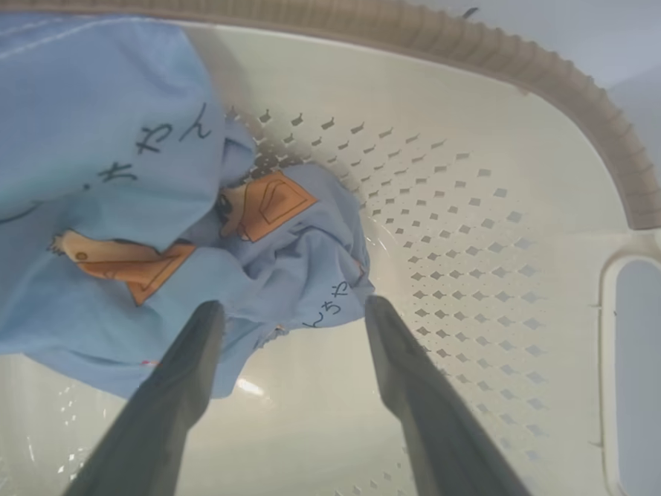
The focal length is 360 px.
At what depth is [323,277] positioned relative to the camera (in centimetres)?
17.1

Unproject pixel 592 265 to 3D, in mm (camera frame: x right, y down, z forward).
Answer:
(114, 8, 163)

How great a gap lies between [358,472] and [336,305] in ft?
0.46

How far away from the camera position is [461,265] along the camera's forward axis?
226mm

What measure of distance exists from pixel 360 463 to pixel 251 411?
0.09m

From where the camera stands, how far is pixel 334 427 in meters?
0.25

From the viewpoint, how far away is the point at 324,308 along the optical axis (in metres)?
0.18

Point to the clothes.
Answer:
(53, 205)

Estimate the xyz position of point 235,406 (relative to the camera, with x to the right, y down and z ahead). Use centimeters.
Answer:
(-6.3, 10.5, 23.1)

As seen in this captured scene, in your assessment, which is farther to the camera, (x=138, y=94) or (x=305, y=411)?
(x=305, y=411)

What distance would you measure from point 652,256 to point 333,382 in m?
0.18

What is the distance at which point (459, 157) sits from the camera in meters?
0.16

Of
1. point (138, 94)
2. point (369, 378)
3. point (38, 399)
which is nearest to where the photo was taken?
point (138, 94)

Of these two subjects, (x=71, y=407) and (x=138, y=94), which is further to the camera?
(x=71, y=407)

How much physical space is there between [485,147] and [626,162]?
0.157ft

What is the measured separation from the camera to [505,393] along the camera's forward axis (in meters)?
0.21

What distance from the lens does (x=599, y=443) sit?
0.16m

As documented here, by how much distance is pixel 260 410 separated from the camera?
0.23 m
